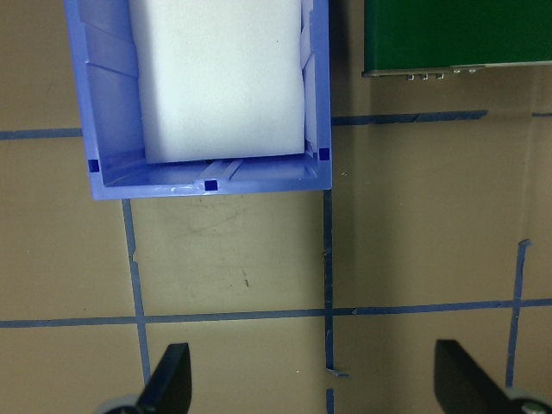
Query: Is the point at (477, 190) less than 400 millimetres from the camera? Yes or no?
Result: No
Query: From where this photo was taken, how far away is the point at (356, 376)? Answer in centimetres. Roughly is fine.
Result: Approx. 53 centimetres
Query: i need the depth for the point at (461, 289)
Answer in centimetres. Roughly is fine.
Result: Approx. 50 centimetres
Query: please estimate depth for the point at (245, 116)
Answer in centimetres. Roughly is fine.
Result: Approx. 42 centimetres
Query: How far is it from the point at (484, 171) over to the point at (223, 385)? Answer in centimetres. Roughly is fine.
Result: Approx. 43 centimetres
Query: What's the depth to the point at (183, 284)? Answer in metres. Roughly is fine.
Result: Approx. 0.50 metres
